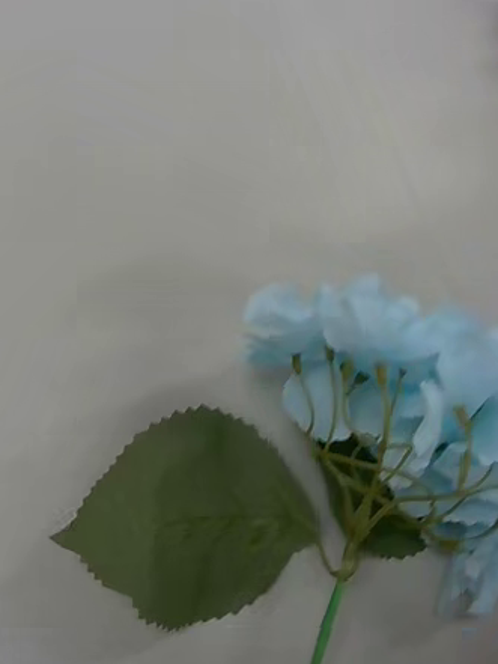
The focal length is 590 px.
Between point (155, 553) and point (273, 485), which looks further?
point (273, 485)

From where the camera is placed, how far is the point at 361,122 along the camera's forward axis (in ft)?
1.05

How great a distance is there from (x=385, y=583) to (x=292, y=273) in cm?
15.0

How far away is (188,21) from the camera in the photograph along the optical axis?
0.31 meters

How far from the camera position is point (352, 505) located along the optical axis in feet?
0.81

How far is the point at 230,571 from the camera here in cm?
24.8

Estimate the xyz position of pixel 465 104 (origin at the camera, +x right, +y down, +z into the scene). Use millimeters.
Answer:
(126, -133, 345)

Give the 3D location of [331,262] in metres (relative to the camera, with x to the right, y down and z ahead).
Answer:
(0.041, -0.034, 0.296)

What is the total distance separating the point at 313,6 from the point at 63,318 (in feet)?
0.74

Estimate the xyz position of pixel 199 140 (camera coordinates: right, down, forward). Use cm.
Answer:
(-2.5, -9.4, 29.2)

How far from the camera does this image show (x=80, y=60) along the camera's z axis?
28.4 cm

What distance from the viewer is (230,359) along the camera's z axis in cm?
27.0

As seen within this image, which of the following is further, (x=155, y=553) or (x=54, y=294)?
(x=54, y=294)

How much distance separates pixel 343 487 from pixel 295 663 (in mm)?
79

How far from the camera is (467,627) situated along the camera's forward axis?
0.27m

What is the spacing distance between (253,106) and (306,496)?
196mm

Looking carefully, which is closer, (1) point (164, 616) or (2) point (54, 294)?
(1) point (164, 616)

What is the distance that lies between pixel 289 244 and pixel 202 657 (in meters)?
0.19

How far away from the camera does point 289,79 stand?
0.32m

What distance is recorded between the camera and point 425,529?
0.26 metres

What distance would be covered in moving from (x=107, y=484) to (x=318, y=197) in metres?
0.17
